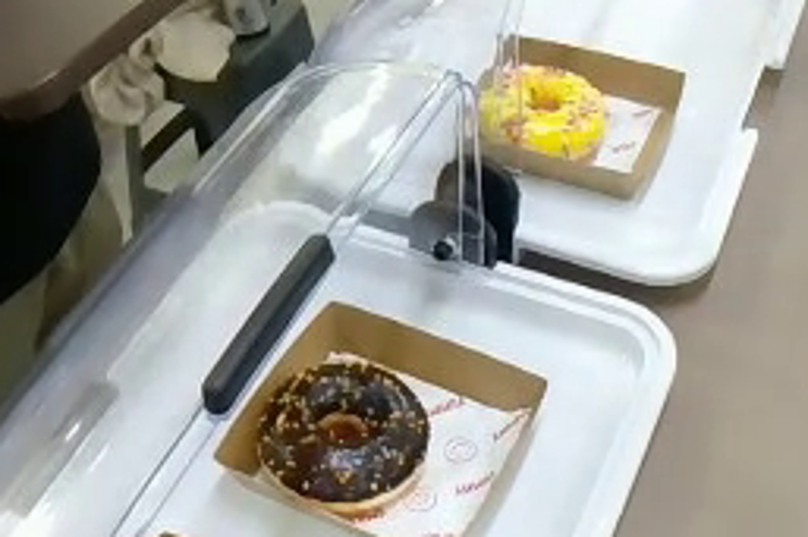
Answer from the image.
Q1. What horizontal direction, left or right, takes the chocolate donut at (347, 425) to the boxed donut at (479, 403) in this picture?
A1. right

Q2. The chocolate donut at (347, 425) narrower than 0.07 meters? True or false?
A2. false

